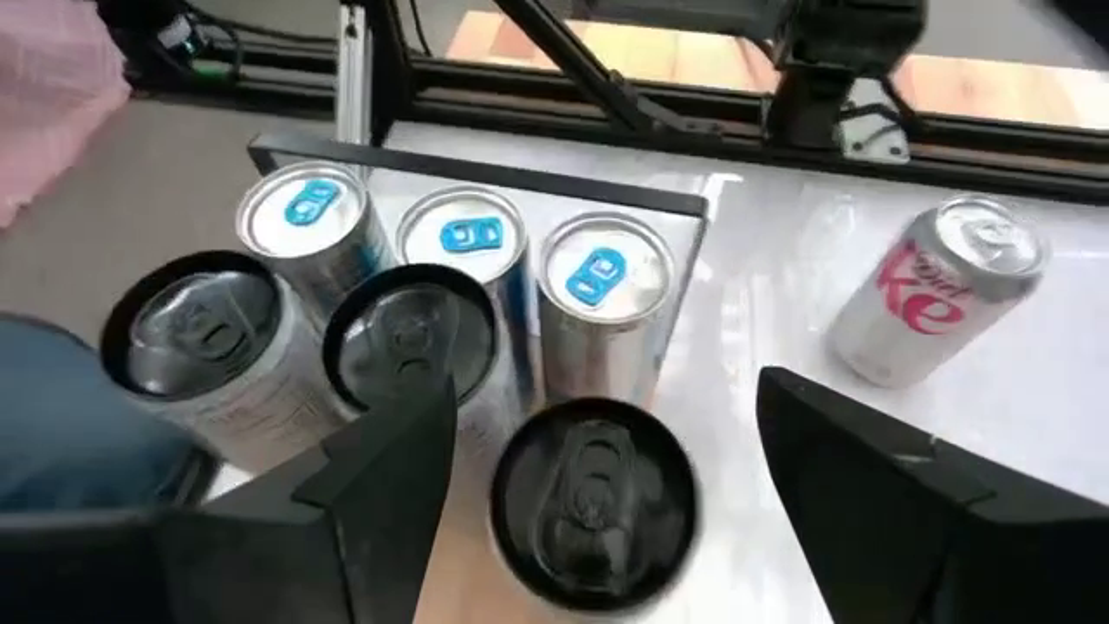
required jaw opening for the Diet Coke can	2.6 in.
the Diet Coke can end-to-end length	4.8 in.
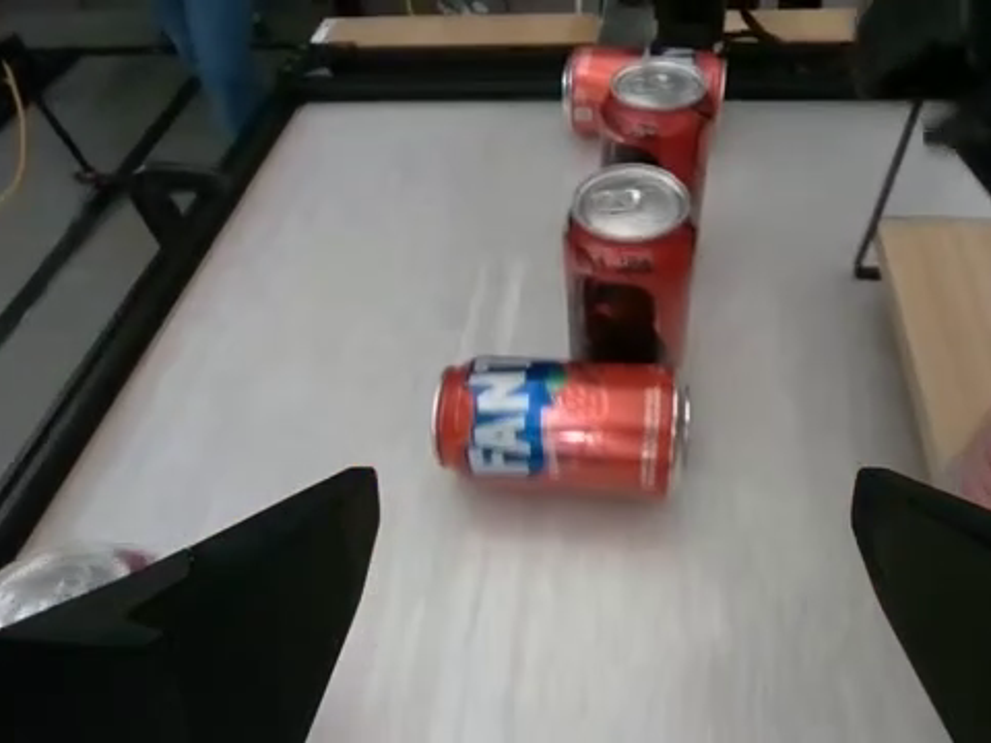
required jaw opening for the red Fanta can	2.3 in.
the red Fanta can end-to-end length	4.5 in.
